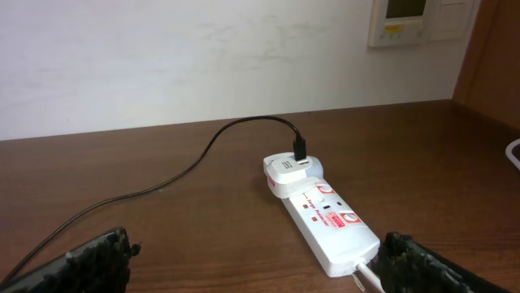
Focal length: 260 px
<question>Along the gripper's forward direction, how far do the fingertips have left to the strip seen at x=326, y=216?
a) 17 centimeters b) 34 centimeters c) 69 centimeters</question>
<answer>a</answer>
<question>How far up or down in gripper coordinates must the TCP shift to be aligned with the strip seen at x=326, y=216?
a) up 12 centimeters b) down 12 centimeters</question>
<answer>b</answer>
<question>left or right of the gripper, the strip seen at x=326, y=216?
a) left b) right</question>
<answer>b</answer>
